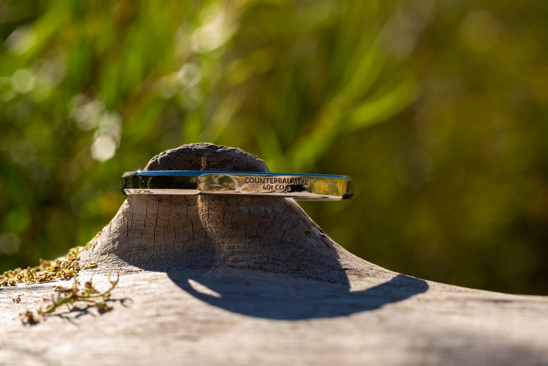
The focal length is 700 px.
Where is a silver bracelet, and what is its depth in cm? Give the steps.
Location: (237, 183)
Opposite edges: (122, 180), (352, 187)
Apparent span = √((352 − 122)² + (187 − 180)²) = 230 px
Physical span ≈ 6.7 cm
Distance from the camera = focal length × physical span / apparent span = 700 × 6.7 / 230 = 20.4 cm
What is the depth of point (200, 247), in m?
0.196
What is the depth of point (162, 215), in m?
0.210
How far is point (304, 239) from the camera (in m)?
0.200
